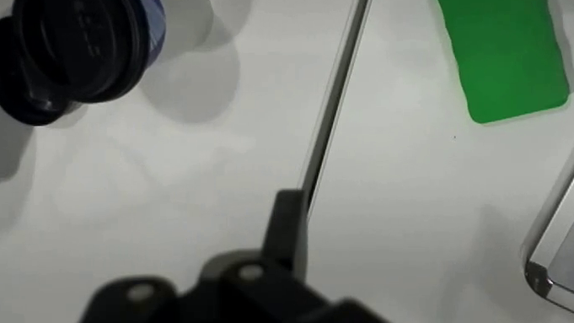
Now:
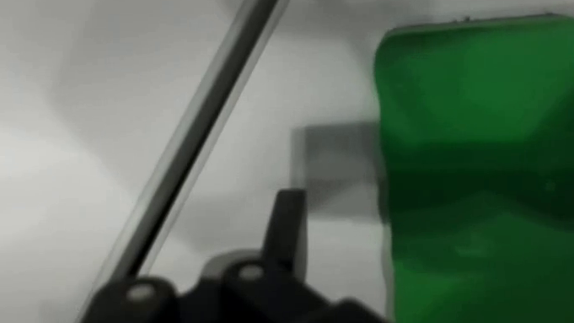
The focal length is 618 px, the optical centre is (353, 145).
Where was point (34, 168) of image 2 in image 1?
[287, 54]
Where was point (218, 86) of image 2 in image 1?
out of view
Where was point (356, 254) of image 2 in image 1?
[446, 64]
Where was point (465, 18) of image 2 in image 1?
out of view
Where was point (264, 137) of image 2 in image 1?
[390, 13]
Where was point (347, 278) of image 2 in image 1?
[444, 79]
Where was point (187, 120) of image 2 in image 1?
[353, 13]
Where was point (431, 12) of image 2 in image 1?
out of view
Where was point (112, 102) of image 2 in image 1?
[318, 12]
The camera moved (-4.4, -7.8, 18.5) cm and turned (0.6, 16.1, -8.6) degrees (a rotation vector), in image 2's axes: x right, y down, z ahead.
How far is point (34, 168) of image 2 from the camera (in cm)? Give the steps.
Same point in image 1: (287, 54)
Lens distortion: small
Corrected for the turn = (287, 54) rotated by (-0.6, -16.1, 8.6) degrees = (117, 31)
Shift in y = 31 - 168 = -137 px
Pixels from centre = 31 - 145 = -114 px
Depth = (focal length × move down - pixels from centre × move ahead) / shift = (618 × (-7.8) - (-114) × 18.5) / (-137) = (-4820.4 - (-2109)) / (-137) = -2711.4 / (-137) = 19.8 cm
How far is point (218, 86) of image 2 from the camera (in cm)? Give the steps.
Same point in image 1: out of view, so can't triangulate
Estimated depth ≈ 18.6 cm
